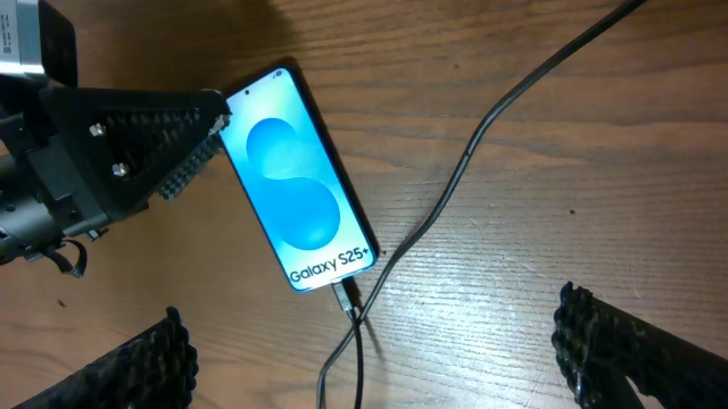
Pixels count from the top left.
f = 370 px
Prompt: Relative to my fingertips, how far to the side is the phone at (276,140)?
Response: About 6.2 cm to the left.

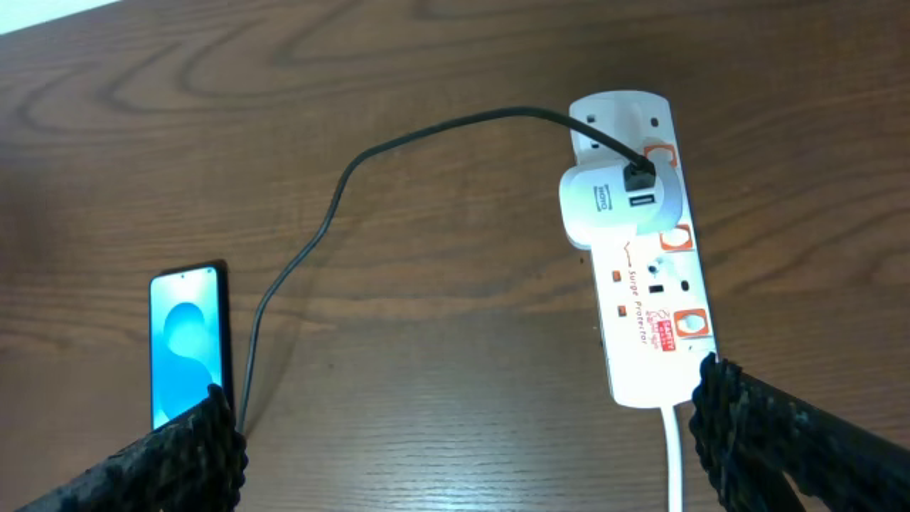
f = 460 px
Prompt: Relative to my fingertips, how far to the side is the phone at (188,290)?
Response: About 22.6 cm to the left.

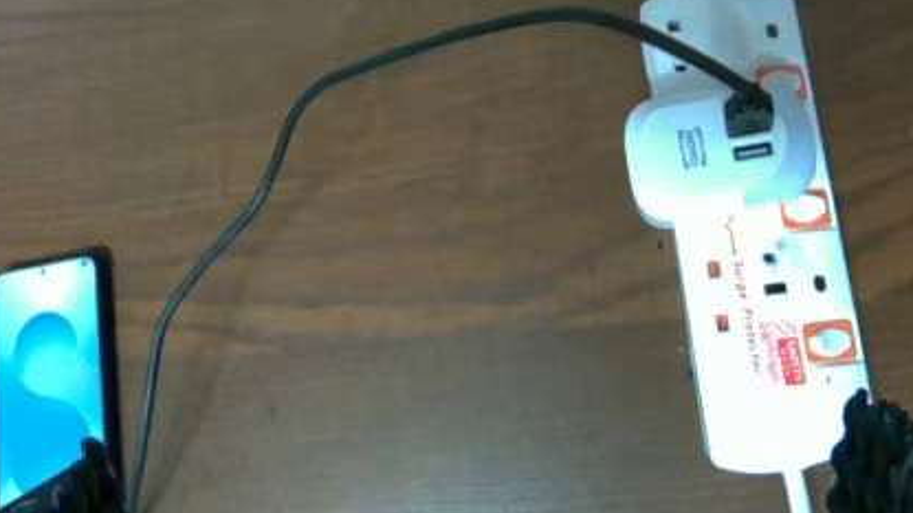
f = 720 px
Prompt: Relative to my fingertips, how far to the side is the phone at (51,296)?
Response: About 22.6 cm to the left.

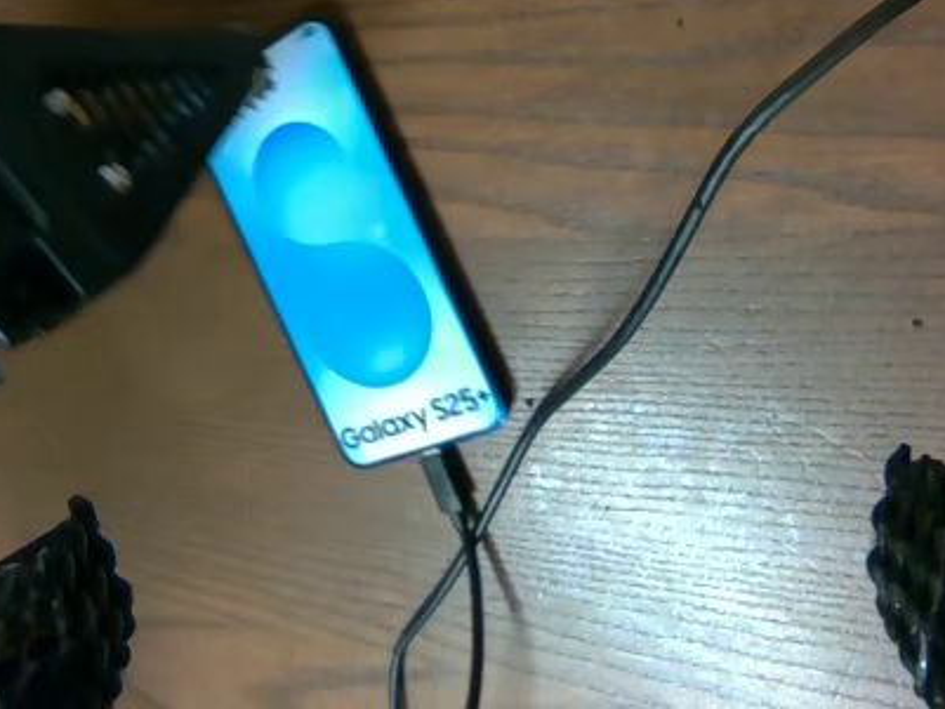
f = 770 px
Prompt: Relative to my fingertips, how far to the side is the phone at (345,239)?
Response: About 4.6 cm to the left.

